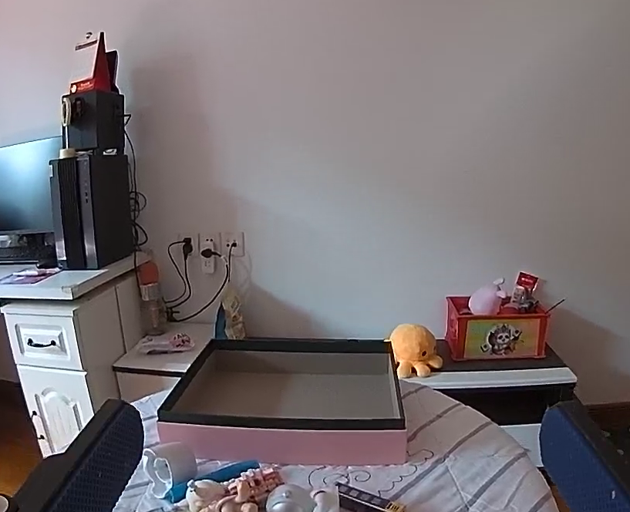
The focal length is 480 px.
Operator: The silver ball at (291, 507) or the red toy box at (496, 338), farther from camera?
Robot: the red toy box
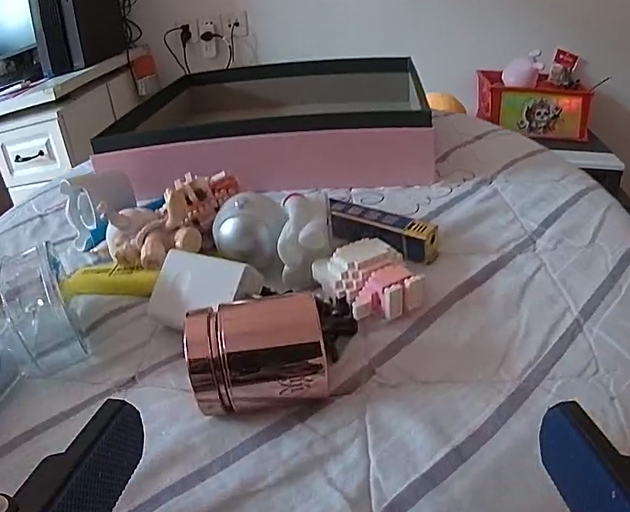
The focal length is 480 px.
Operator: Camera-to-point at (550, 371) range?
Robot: approx. 0.6 ft
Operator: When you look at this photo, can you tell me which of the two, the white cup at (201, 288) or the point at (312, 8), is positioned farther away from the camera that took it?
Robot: the point at (312, 8)
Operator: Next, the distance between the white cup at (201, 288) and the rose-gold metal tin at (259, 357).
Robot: approx. 0.2 ft
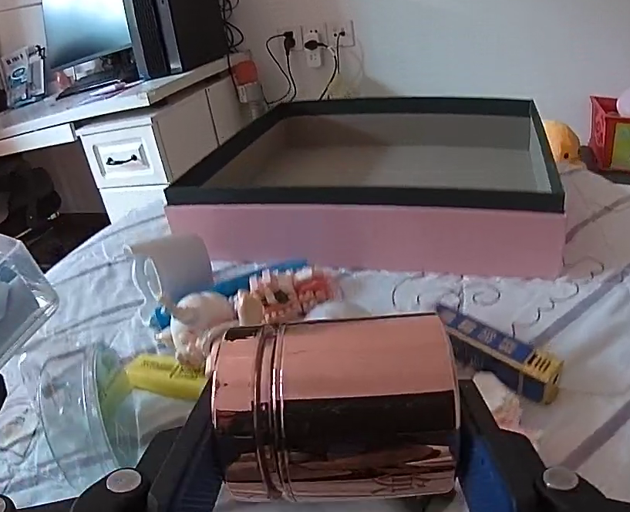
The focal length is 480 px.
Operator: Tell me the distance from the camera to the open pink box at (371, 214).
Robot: approx. 0.9 ft
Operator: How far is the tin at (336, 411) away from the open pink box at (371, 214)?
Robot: approx. 0.7 ft
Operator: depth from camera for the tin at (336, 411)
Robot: approx. 0.3 ft
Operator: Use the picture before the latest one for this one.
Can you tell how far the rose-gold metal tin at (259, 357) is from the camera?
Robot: approx. 0.6 ft
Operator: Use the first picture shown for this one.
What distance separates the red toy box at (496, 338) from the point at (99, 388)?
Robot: approx. 4.1 ft
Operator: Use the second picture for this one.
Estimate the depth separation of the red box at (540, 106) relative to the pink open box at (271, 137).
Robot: approx. 2.8 ft
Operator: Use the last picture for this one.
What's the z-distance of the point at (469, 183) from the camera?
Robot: approx. 1.3 ft
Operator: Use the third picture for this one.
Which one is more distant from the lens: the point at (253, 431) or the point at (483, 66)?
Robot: the point at (483, 66)
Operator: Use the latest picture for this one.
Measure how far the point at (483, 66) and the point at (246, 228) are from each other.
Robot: approx. 3.9 ft
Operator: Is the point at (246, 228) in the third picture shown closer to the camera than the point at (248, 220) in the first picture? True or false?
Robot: true
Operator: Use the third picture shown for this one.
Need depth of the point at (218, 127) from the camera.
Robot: approx. 4.4 ft
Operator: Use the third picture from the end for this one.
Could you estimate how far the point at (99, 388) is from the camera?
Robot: approx. 4.3 ft
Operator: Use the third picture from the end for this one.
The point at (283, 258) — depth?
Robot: approx. 5.4 ft
